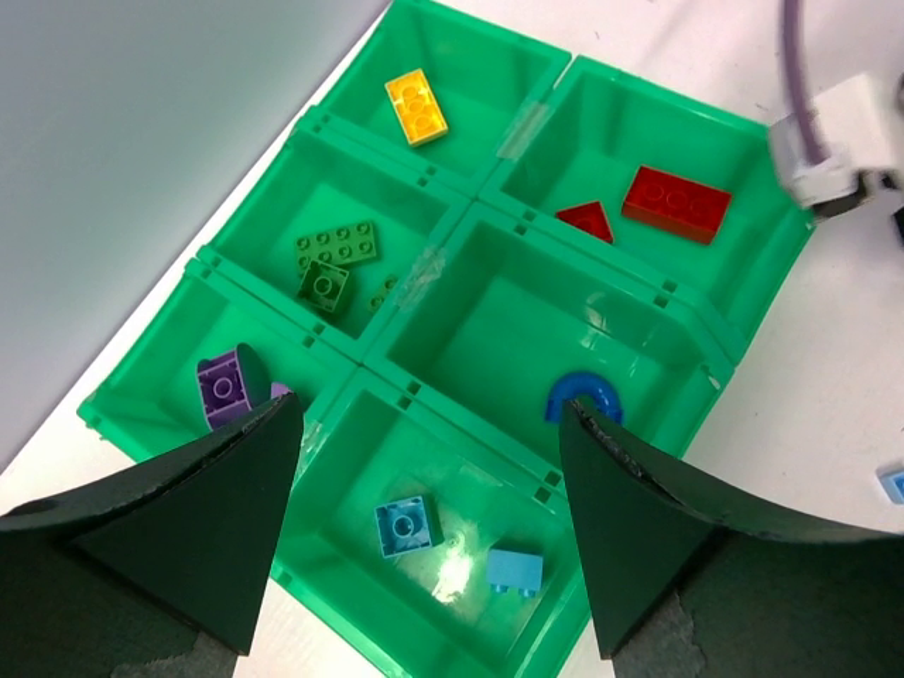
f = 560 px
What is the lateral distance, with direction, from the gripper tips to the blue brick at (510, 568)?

That's 40 mm to the right.

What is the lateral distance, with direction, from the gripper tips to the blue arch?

That's 85 mm to the right.

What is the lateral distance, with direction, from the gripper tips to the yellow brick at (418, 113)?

That's 23 mm to the left.

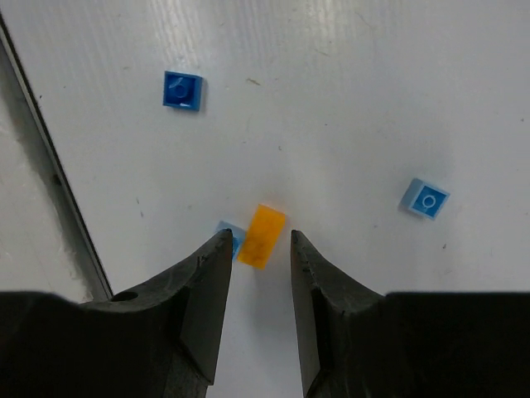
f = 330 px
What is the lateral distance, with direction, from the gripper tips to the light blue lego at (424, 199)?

That's 82 mm to the right.

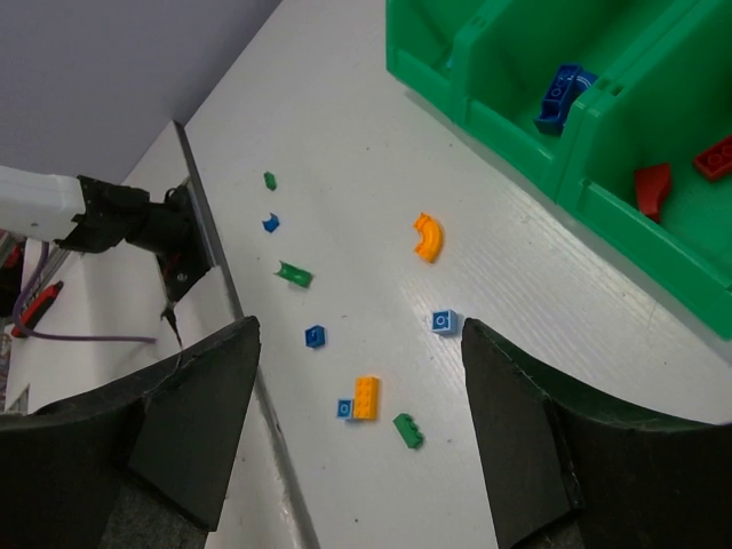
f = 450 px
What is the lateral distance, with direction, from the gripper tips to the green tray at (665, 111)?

That's 168 mm to the right.

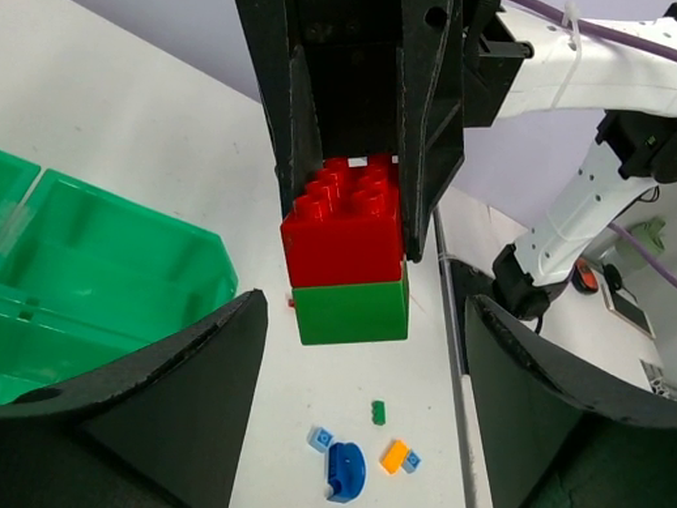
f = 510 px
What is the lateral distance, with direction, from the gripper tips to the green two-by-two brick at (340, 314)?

That's 7 mm to the left.

